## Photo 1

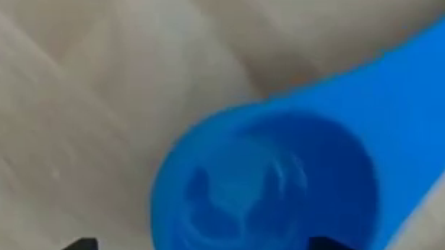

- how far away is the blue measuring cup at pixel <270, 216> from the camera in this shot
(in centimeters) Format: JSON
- {"estimate_cm": 13.9}
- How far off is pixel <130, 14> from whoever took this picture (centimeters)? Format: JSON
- {"estimate_cm": 12.3}
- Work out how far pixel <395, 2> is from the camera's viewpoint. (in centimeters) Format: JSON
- {"estimate_cm": 14.9}
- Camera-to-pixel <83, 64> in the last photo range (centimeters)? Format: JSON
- {"estimate_cm": 12.1}
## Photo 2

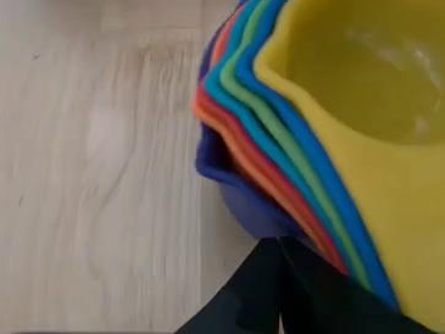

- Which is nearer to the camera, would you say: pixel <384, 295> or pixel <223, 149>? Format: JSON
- {"estimate": "pixel <384, 295>"}
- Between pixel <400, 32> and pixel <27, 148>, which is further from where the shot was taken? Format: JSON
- {"estimate": "pixel <27, 148>"}
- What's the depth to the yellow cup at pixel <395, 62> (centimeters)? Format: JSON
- {"estimate_cm": 10.9}
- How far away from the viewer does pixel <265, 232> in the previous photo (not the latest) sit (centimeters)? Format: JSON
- {"estimate_cm": 13.8}
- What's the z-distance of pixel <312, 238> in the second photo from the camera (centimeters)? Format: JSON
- {"estimate_cm": 9.3}
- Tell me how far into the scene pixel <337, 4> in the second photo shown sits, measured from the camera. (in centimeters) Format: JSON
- {"estimate_cm": 10.5}
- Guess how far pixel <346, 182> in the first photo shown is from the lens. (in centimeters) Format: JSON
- {"estimate_cm": 13.3}
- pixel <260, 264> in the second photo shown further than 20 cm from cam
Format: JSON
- {"estimate": false}
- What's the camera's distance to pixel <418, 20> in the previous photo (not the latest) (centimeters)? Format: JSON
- {"estimate_cm": 15.3}
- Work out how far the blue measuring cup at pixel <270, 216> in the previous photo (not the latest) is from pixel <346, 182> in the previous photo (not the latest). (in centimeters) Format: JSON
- {"estimate_cm": 2.3}
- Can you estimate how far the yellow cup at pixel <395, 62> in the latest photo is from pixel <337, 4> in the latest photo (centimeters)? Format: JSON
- {"estimate_cm": 2.3}
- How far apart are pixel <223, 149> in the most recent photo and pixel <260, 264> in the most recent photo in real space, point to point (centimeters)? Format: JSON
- {"estimate_cm": 3.7}
